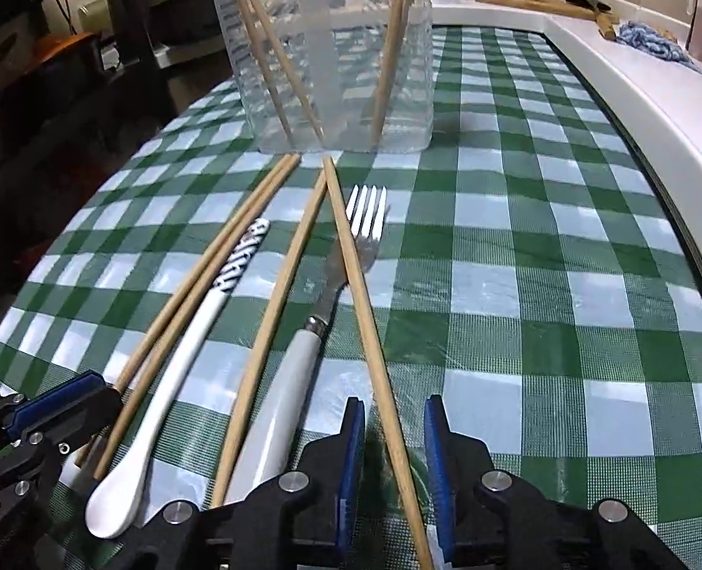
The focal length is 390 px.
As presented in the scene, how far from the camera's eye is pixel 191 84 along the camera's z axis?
0.748m

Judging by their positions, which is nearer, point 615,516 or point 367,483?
point 615,516

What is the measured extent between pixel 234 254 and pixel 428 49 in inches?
6.86

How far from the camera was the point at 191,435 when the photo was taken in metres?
0.141

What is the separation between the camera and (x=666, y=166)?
0.174m

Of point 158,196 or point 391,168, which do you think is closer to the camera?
point 391,168

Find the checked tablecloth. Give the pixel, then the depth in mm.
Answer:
(549,314), 152 mm

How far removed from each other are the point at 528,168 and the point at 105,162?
0.909 meters

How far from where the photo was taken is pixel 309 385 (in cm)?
15.0

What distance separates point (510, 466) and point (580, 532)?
0.198 feet

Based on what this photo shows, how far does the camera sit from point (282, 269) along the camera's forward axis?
19.3 cm

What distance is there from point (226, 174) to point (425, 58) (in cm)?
16.7

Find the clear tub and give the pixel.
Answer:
(329, 45)

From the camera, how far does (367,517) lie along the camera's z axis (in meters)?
0.112

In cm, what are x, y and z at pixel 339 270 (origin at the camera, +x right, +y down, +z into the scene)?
(-0.6, -0.7, 18.8)

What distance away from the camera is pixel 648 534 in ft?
0.151

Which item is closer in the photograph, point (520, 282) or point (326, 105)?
point (520, 282)

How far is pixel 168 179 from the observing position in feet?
0.980

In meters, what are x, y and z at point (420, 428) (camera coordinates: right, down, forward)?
(0.025, 0.052, 0.131)
